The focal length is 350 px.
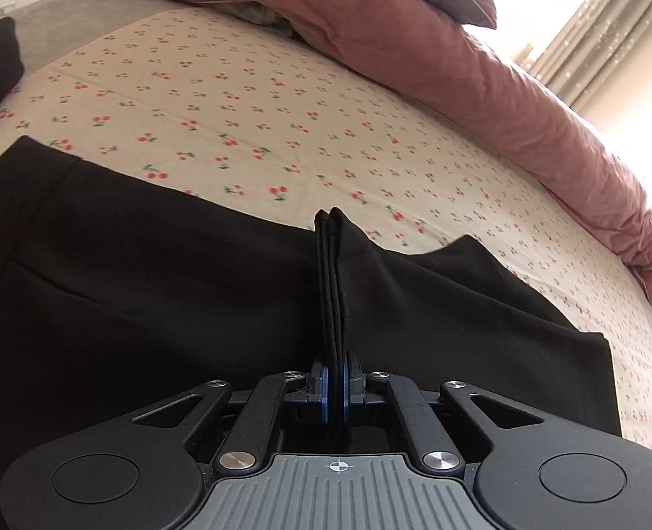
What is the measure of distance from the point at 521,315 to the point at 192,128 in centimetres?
29.9

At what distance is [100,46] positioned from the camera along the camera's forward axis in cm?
26.2

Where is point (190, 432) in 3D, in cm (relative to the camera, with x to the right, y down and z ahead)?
(-3.0, 3.6, 6.5)

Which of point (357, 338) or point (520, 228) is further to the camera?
point (520, 228)

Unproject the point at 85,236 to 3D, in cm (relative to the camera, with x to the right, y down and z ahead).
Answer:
(-11.6, -1.4, 13.9)

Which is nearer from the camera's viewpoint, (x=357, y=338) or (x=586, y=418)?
(x=357, y=338)

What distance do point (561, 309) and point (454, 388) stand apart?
0.36m

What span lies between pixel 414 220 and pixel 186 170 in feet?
0.65

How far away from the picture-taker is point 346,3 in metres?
0.43

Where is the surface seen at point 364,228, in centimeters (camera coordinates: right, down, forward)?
(3.0, -2.8, 26.8)

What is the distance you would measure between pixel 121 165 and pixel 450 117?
0.54 meters

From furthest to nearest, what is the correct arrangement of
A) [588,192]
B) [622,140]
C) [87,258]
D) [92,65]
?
1. [622,140]
2. [588,192]
3. [92,65]
4. [87,258]

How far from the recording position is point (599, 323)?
0.39m

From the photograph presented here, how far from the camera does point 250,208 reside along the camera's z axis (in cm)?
22.5

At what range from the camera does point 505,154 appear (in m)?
0.59

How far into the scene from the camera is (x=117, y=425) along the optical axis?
6.4 cm

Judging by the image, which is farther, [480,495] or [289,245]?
[289,245]

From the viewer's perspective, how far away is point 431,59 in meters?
0.47

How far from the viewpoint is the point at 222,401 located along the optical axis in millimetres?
83

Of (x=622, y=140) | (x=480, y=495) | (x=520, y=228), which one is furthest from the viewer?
(x=622, y=140)

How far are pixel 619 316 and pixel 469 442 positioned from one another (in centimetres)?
65.7

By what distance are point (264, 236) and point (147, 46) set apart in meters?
0.32

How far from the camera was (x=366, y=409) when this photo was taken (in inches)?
3.73
